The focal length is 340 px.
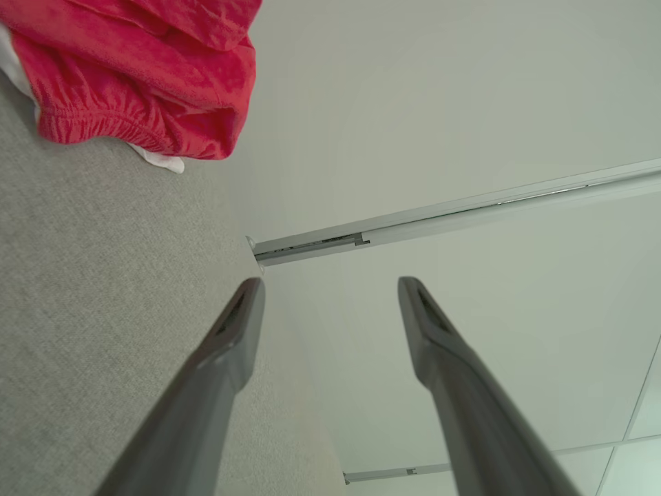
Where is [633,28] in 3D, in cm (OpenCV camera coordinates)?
(54.7, -39.9, 58.2)

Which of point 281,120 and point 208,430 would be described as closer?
point 208,430

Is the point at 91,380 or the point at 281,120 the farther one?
the point at 281,120

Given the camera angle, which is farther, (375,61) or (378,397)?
(378,397)

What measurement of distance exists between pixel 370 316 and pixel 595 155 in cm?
62.7

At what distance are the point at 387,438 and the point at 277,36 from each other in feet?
3.988

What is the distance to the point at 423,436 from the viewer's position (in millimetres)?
1138

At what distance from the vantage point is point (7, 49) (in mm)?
140

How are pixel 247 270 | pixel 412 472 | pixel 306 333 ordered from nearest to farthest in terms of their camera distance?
pixel 247 270, pixel 306 333, pixel 412 472

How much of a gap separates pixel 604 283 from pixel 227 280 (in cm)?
95.1

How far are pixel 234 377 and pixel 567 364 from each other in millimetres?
1187

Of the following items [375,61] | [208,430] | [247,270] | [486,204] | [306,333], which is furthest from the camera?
[306,333]

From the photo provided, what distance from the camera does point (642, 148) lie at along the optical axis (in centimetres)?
67.8

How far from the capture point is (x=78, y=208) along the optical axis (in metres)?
0.177

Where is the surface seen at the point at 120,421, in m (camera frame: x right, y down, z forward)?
(-0.108, 0.090, 0.169)

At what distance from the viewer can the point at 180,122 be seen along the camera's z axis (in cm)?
21.8

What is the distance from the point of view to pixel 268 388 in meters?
0.360

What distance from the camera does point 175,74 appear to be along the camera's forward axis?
0.187m

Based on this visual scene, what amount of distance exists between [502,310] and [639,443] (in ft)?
3.060

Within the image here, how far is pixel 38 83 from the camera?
146 millimetres

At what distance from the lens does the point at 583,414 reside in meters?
1.063

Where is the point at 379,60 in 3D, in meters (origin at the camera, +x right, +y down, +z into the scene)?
(0.090, -0.343, 0.625)

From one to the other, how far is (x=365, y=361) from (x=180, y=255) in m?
0.821
